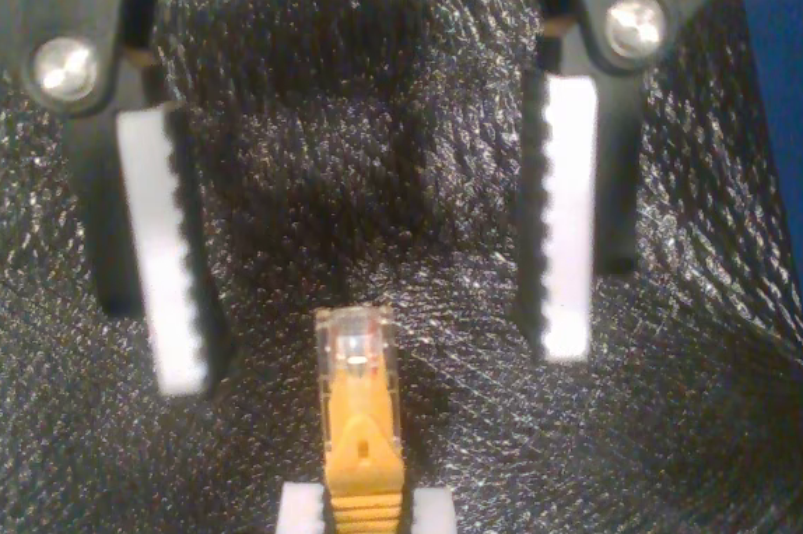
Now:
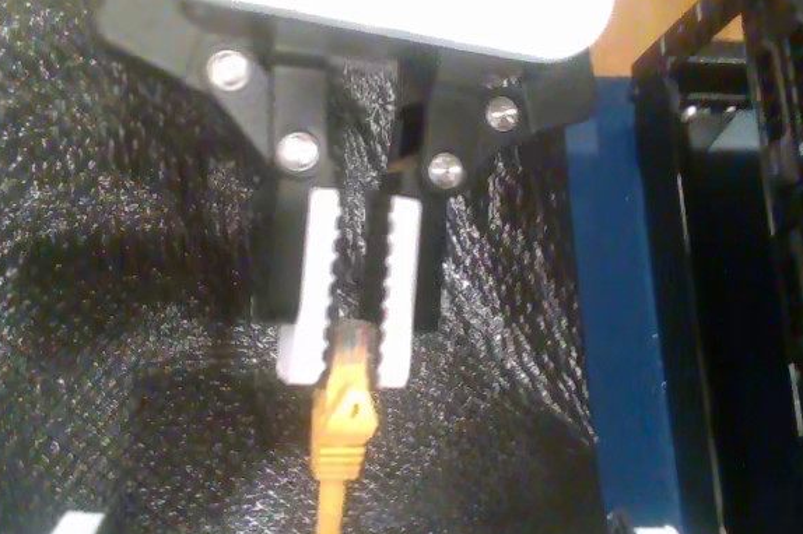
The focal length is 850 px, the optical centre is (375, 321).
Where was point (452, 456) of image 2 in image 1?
[624, 396]
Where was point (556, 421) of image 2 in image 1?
[759, 340]
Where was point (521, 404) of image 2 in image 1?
[709, 323]
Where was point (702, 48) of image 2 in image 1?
out of view
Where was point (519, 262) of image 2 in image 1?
[691, 141]
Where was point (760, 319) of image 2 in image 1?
out of view
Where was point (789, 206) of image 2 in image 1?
out of view
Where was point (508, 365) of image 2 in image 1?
[688, 276]
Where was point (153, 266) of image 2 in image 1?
[237, 205]
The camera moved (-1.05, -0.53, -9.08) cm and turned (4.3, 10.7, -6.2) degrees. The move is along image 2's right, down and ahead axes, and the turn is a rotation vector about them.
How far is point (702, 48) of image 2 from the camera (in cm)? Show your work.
Same point in image 1: out of view, so can't triangulate
Depth by eye ≈ 58.0 cm
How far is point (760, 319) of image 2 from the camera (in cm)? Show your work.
Same point in image 1: out of view, so can't triangulate
Depth by eye ≈ 56.8 cm
